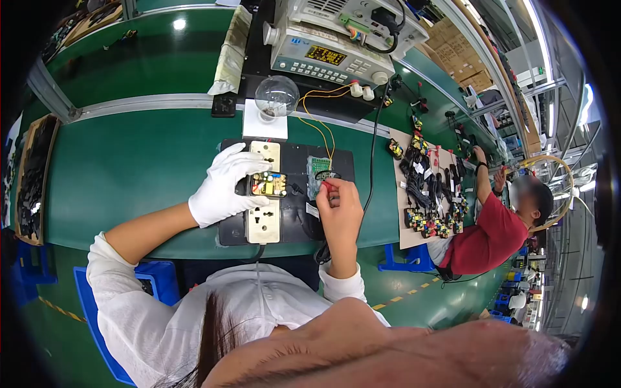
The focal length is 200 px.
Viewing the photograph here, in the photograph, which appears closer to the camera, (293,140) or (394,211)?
(293,140)

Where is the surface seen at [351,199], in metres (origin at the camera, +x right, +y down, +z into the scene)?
(0.072, -0.003, 0.314)

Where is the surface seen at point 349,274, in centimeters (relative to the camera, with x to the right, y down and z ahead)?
(8.4, 14.1, 36.4)

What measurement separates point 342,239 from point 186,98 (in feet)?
1.368

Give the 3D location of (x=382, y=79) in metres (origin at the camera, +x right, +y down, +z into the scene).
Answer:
(0.139, -0.225, 0.297)

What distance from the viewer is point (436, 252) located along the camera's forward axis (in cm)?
101.1

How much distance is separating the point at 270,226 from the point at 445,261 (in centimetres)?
112.7

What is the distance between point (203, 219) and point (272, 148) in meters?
0.163

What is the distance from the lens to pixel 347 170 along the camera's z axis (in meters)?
0.426

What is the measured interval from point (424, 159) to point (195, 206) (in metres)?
0.666

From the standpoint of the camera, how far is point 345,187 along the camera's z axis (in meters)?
0.320

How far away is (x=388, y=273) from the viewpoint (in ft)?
5.104

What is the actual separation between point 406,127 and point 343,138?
0.311 metres

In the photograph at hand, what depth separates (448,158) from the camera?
69.8 centimetres

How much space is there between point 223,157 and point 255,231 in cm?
13.1

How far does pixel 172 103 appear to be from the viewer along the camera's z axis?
0.992 ft

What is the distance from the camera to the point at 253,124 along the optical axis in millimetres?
350

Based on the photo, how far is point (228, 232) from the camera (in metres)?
0.321

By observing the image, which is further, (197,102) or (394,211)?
(394,211)

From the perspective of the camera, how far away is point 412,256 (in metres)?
1.559
